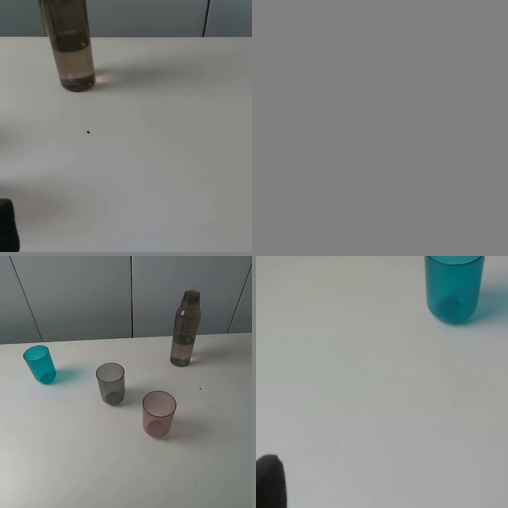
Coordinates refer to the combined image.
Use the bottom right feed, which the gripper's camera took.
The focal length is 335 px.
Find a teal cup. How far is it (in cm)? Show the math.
Position in the image: (455, 275)
Endpoints: (425, 276), (481, 276)
Apparent size = 481 - 425 = 56 px
Real size ≈ 7.1 cm
Depth = focal length × real size / apparent size = 335 × 7.1 / 56 = 42.5 cm
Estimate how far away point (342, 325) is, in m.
0.488
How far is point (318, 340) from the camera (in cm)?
47.3
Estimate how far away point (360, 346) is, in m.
0.462
